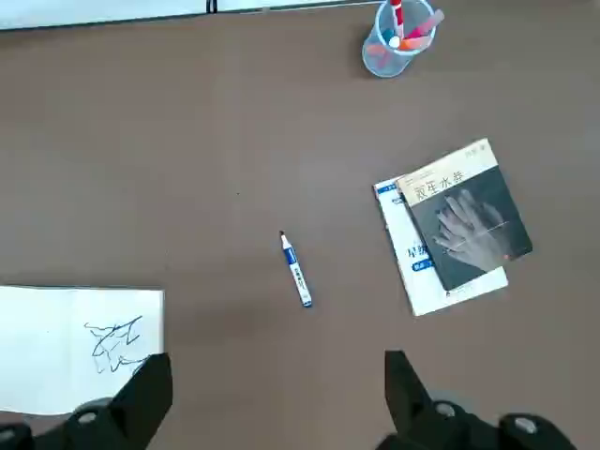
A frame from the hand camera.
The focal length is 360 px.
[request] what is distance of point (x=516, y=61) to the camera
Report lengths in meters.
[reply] ~0.625 meters
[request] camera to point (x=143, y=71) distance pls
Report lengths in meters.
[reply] ~0.607 meters
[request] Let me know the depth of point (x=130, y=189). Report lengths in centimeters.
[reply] ~61.1 centimeters
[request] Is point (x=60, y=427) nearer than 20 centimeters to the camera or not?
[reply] yes
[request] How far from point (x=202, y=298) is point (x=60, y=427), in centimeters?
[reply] ~54.1 centimeters
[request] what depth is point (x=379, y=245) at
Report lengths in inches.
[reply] ~24.7 inches
